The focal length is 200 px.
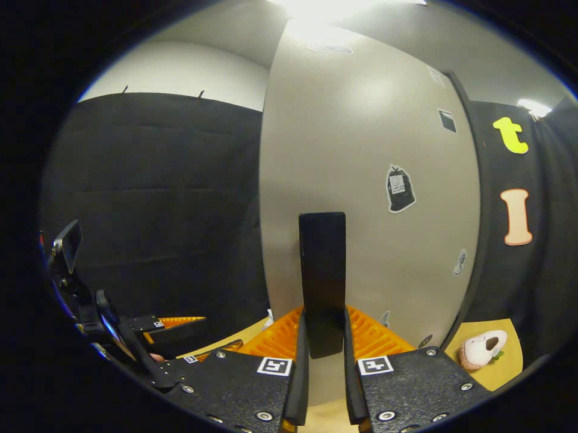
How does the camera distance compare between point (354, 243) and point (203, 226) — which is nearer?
point (354, 243)

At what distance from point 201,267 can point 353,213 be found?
0.642m

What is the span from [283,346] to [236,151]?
0.767 m

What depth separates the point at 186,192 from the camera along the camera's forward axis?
0.585 meters

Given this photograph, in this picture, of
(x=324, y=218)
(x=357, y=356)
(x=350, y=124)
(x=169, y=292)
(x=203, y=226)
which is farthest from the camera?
(x=203, y=226)

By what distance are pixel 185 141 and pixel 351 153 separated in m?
0.615

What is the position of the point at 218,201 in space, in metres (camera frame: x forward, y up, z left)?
(0.695, 0.063, 0.267)

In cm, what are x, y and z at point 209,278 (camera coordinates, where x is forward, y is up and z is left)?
(64.5, -25.2, 30.7)

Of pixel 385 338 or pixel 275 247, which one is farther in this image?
pixel 275 247

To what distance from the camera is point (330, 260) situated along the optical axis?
0.379 ft

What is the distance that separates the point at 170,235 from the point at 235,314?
44.5cm

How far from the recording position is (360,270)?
14.7 cm

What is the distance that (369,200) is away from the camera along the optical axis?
14.6cm

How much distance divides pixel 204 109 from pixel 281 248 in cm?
72.3

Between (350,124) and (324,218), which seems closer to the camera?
(324,218)

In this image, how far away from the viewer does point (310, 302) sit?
0.117 meters

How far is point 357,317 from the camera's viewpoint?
0.367 feet

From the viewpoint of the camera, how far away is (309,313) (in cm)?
11.7

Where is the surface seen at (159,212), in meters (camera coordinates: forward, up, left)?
(0.502, 0.016, 0.406)

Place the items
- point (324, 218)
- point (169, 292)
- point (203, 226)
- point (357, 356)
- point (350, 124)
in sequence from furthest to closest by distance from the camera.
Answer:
point (203, 226), point (169, 292), point (350, 124), point (324, 218), point (357, 356)

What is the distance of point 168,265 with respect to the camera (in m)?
0.527

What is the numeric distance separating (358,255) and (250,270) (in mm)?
683

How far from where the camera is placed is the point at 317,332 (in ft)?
0.383
